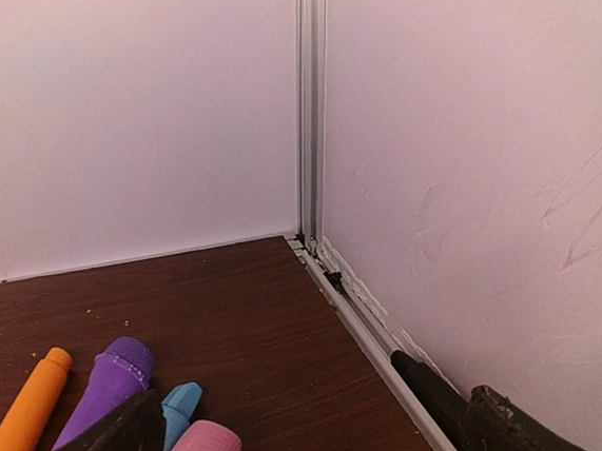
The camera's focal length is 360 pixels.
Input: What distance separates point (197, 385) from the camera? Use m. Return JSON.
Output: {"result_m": 0.257}
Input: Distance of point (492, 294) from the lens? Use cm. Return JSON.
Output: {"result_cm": 24.3}
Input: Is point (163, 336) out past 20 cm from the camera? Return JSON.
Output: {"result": true}
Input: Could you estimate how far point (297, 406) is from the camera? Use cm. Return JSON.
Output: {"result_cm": 26.3}
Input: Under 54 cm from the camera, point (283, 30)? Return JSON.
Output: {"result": true}
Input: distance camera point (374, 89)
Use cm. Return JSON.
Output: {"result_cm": 35.3}
